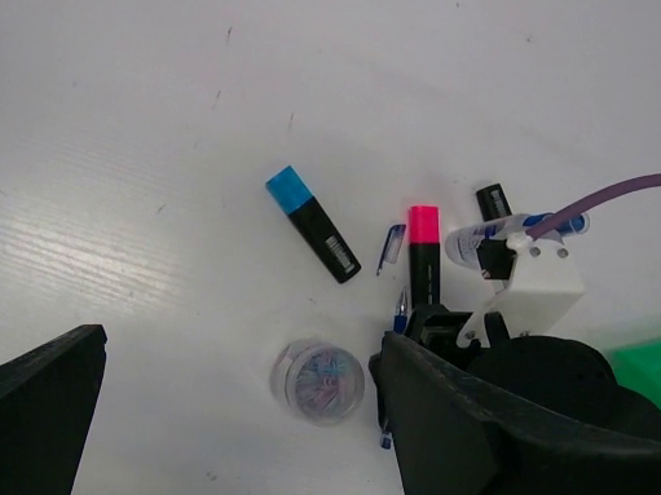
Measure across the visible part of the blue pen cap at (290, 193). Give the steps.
Physical span ≈ 3.1 cm
Endpoints: (277, 175), (300, 206)
Span in pixels = √((300 − 277)² + (206 − 175)²) = 39 px
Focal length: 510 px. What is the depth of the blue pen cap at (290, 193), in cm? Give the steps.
Distance = focal length × physical span ÷ span in pixels = 510 × 3.1 ÷ 39 = 40.5 cm
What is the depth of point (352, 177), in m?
0.439
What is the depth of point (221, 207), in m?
0.410
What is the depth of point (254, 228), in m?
0.416
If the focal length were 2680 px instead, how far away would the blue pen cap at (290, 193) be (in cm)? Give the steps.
Distance = focal length × physical span ÷ span in pixels = 2680 × 3.1 ÷ 39 = 213.0 cm
